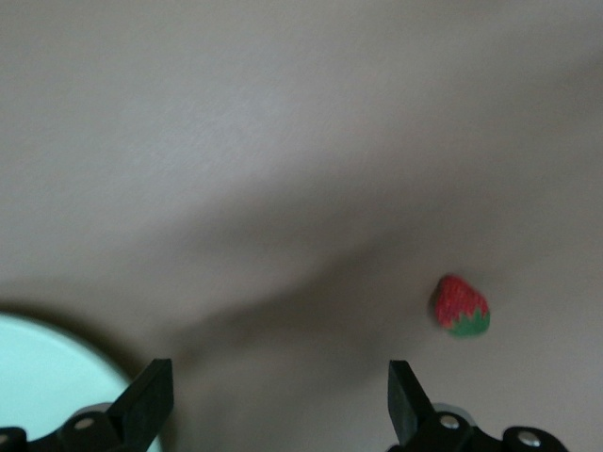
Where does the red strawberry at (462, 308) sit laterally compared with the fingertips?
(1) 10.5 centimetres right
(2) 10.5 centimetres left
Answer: (1) 10.5 centimetres right
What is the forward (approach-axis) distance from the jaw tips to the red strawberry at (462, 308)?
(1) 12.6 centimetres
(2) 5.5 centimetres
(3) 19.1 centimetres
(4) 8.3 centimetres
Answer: (2) 5.5 centimetres
